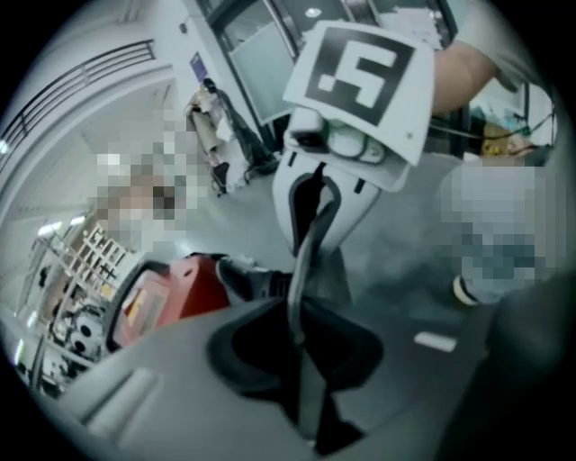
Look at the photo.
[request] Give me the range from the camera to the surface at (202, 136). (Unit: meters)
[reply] approximately 1.40 m
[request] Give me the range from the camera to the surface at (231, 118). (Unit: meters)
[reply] approximately 1.17 m
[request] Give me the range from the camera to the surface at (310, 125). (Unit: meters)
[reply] approximately 0.08 m
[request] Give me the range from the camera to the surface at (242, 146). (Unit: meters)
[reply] approximately 1.38 m
